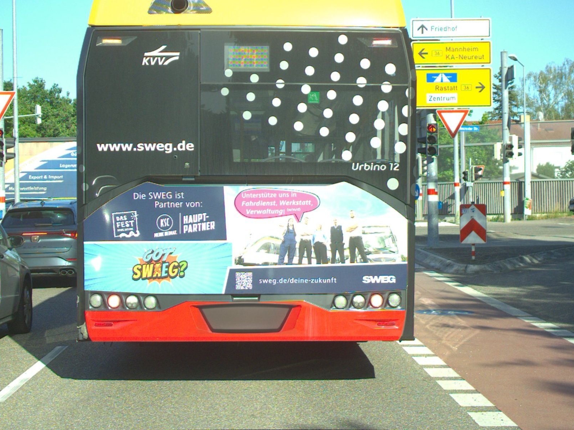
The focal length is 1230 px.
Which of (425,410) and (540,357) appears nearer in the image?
(425,410)

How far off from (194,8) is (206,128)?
1016 millimetres

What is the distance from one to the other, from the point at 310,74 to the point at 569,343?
16.4 feet

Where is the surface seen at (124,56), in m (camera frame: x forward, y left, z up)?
(9.06, 1.20, 1.17)

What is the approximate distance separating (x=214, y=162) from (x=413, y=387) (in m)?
2.39

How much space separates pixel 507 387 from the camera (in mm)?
9660

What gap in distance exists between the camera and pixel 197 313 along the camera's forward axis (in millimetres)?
9073

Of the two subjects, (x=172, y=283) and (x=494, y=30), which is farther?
(x=494, y=30)

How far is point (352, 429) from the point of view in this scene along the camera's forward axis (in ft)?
26.3

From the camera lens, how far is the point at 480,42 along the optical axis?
30.7m

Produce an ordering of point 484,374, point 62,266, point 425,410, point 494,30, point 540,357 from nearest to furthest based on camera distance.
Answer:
point 425,410 < point 484,374 < point 540,357 < point 62,266 < point 494,30

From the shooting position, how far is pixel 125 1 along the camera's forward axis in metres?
9.12

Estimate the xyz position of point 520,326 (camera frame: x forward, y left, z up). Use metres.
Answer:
(14.09, -2.67, -1.27)

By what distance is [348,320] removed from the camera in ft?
30.0

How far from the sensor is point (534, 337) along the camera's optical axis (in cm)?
1306

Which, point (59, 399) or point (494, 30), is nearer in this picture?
point (59, 399)

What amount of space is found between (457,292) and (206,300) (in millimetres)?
9845

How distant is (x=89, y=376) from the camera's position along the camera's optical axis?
10.1 meters

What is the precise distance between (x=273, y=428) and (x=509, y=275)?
14.9 m

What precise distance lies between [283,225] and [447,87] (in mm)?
22270

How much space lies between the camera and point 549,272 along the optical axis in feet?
75.4

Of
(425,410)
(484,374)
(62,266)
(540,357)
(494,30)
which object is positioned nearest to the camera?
(425,410)

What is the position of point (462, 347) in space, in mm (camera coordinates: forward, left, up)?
(12140, -1727, -1302)
